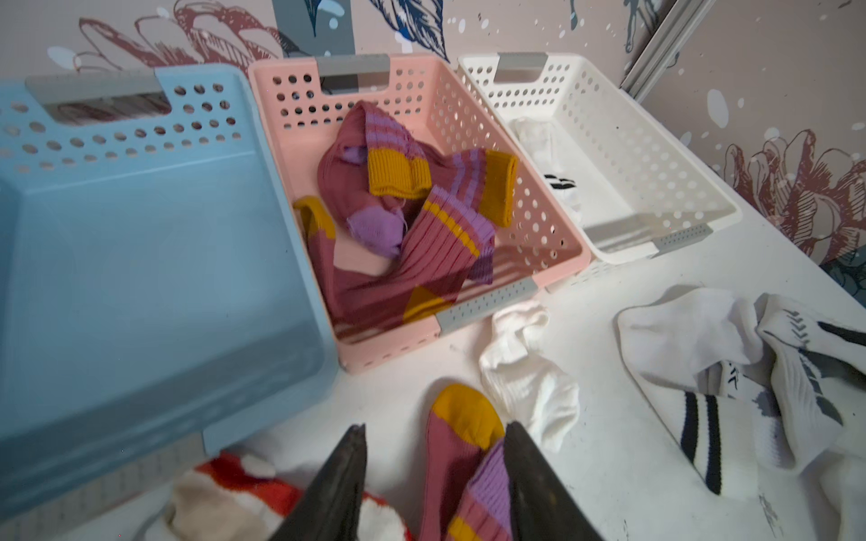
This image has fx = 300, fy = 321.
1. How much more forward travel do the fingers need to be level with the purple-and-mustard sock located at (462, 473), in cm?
Estimated 6.5 centimeters.
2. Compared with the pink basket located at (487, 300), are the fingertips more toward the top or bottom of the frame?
The fingertips are closer to the bottom edge than the pink basket located at (487, 300).
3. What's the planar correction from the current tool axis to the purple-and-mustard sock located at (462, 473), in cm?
The gripper should go 2.2 centimeters to the right and 13.0 centimeters down.
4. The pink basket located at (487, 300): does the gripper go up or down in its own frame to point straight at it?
For pointing at the pink basket located at (487, 300), the required vertical shift in the gripper's frame is down.
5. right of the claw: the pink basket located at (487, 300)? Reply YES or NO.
YES
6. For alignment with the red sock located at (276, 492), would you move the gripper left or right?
Going by the photo, left.
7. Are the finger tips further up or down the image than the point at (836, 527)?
The finger tips are further up in the image.
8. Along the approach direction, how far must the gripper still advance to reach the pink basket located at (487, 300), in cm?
Close to 11.1 centimeters.
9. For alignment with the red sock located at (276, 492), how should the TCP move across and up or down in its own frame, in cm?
In the gripper frame, pointing the fingers straight at the red sock located at (276, 492) calls for a shift of 9.6 centimeters to the left and 11.7 centimeters down.
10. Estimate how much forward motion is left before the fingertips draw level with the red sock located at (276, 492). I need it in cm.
Estimated 4.7 centimeters.
